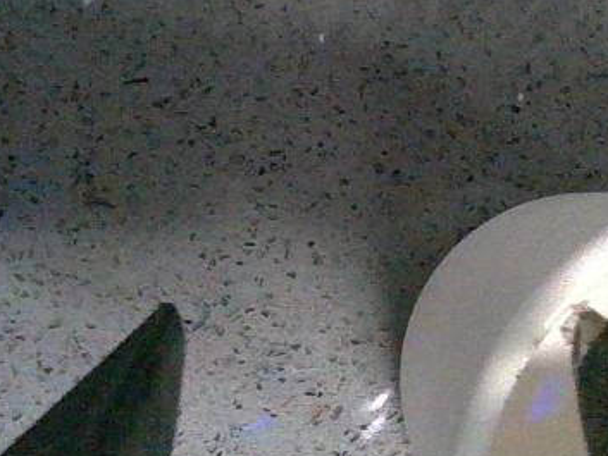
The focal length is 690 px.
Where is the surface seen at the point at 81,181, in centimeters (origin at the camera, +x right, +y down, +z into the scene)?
(-5.4, -1.1, 16.6)

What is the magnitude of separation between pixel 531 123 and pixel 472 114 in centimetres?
1.4

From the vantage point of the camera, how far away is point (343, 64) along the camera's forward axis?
0.163 metres

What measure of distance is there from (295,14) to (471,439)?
0.112 metres

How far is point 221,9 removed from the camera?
16.3cm

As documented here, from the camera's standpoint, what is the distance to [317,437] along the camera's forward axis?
169mm

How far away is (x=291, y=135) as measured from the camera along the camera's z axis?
16.4 centimetres

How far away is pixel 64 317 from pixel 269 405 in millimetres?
54

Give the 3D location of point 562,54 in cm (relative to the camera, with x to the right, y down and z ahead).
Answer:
(6.2, -4.2, 16.1)

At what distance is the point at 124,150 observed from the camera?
0.543 feet

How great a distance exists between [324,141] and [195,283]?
0.046 m

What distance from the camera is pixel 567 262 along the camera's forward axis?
0.085m

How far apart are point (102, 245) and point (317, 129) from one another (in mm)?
59

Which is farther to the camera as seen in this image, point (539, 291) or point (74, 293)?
point (74, 293)

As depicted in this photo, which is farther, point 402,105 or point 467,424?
point 402,105

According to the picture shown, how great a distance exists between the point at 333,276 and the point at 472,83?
5.7 cm

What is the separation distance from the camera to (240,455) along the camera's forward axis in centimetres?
17.0

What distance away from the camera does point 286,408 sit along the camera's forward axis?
0.554 ft

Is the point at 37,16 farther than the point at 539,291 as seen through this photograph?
Yes

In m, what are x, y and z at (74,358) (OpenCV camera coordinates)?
(-0.055, 0.031, 0.169)

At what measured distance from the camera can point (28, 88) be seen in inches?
6.48
